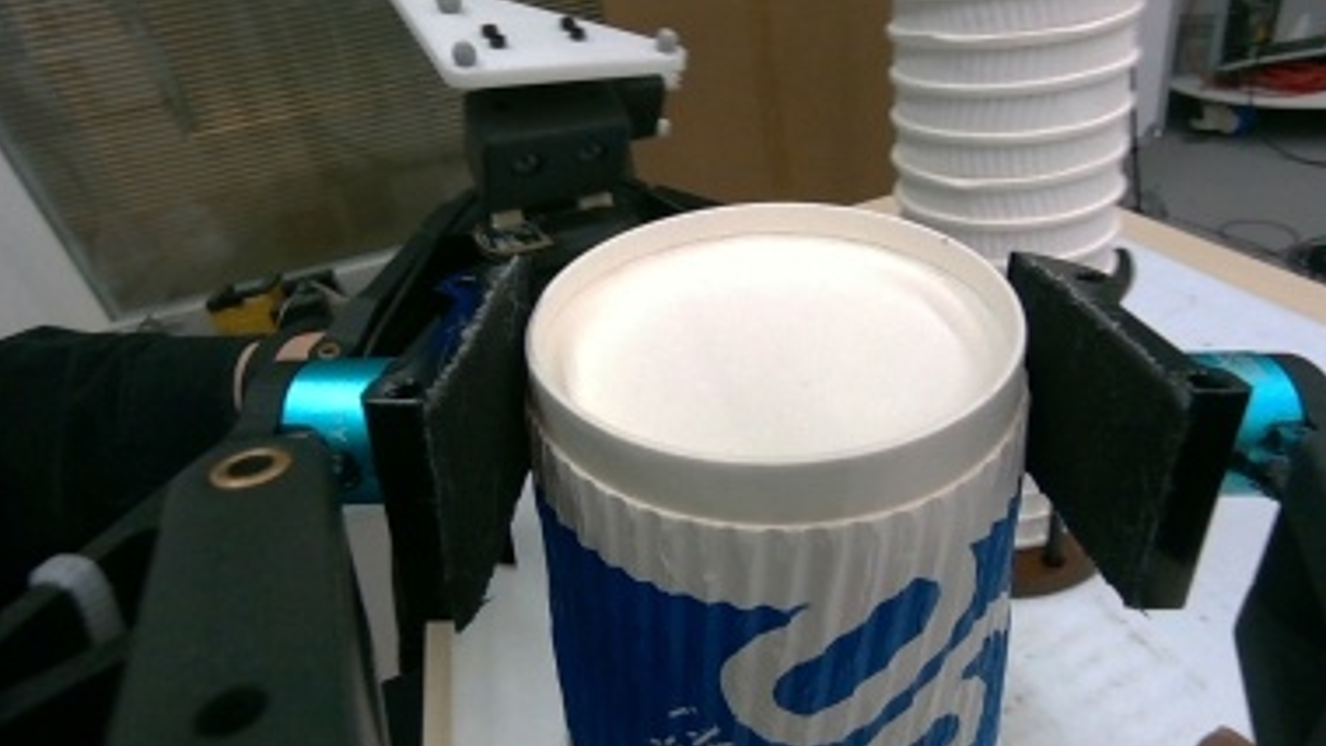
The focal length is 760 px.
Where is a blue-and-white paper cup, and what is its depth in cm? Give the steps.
Pixel: (778, 397)
Edges: (537, 486), (1016, 486)
Apparent size = 1016 - 537 = 479 px
Physical size ~ 5.5 cm
Depth = focal length * physical size / apparent size = 760 * 5.5 / 479 = 8.7 cm
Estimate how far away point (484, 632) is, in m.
0.344
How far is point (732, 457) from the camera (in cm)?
7.3
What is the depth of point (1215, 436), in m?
0.072
